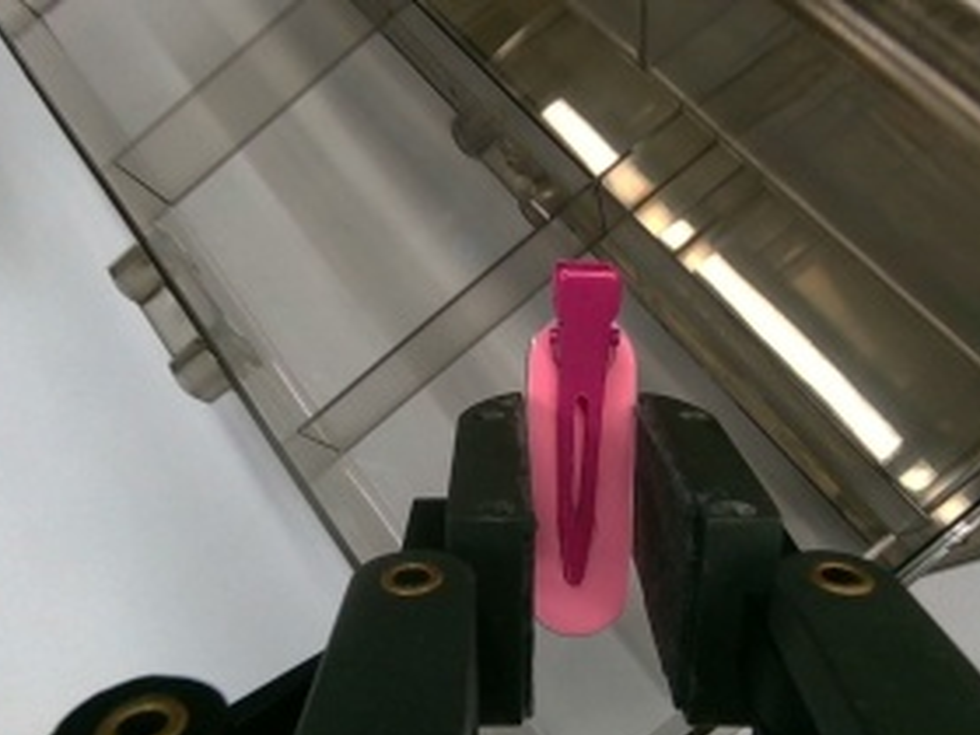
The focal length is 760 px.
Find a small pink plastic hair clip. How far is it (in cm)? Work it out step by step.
Pixel: (579, 358)
Endpoints: (581, 264), (581, 631)
Size in pixels = 631 - 264 = 367 px
Physical size ≈ 5.0 cm
Depth = focal length * physical size / size in pixels = 760 * 5.0 / 367 = 10.4 cm
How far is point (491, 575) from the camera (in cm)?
7.7
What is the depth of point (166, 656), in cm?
16.8
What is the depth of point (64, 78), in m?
0.219
